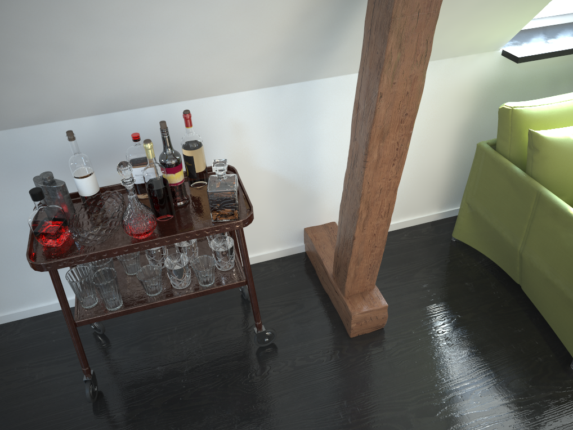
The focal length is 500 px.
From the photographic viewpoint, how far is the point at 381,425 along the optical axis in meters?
1.89

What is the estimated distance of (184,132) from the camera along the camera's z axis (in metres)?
2.09

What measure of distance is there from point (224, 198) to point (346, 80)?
2.80ft

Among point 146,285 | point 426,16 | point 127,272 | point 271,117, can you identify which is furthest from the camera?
point 271,117

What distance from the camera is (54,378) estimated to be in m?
2.11

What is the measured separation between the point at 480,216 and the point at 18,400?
7.25 feet

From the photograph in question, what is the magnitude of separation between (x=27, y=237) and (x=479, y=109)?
7.21 feet

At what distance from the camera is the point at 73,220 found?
1.69m

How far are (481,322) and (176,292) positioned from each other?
4.46ft

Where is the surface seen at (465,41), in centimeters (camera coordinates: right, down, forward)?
(77, -74, 214)

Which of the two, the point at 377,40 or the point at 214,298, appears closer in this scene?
the point at 377,40

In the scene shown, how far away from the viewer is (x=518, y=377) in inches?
79.8

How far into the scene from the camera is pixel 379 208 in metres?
1.85

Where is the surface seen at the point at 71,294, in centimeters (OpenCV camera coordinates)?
(-103, 38, 239)

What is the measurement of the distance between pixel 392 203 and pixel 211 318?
1034mm

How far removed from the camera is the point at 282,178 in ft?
7.78

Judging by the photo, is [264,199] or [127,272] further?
[264,199]

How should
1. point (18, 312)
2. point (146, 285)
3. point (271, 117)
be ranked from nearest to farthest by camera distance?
point (146, 285) < point (271, 117) < point (18, 312)

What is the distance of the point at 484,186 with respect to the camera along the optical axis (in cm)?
236

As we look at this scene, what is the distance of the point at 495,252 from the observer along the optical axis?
246cm

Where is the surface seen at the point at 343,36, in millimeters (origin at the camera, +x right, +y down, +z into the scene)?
(209, -655, 1830)

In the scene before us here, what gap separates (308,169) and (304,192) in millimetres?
131

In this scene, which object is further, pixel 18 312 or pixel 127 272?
pixel 18 312
